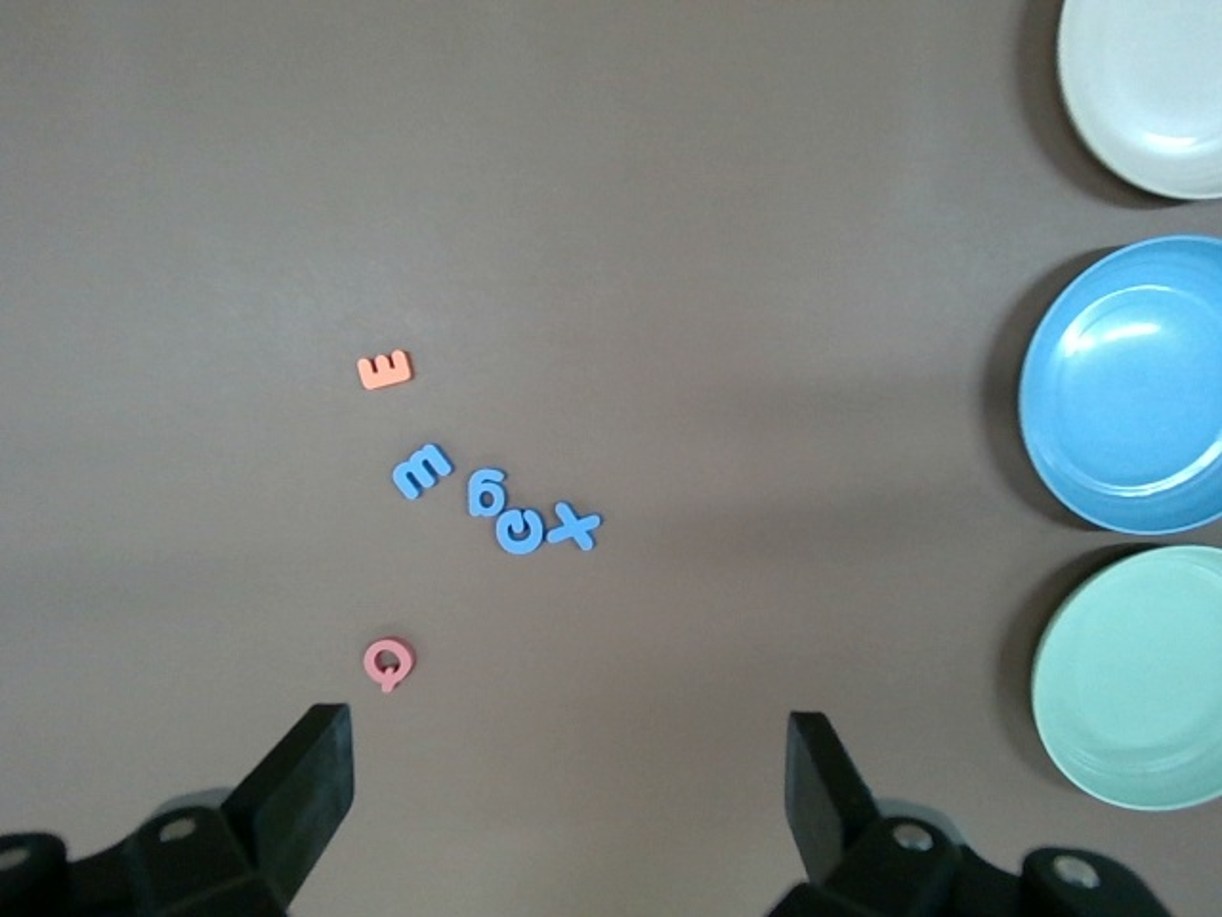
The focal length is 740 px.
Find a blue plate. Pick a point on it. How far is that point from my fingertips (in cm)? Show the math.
Where the fingertips would meet: pixel (570, 746), depth: about 16.4 cm
Blue plate: pixel (1121, 371), depth: about 50.6 cm
Forward = object depth - fingertip depth = 50.6 - 16.4 = 34.2 cm
Right of the fingertips: about 35.9 cm
Down from the fingertips: about -12.8 cm
Straight-line distance = sqrt(forward^2 + right^2 + down^2) = sqrt(34.2^2 + 35.9^2 + (-12.8)^2) = 51.2 cm
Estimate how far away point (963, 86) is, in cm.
47.9
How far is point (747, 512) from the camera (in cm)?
51.6
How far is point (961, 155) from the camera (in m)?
0.48
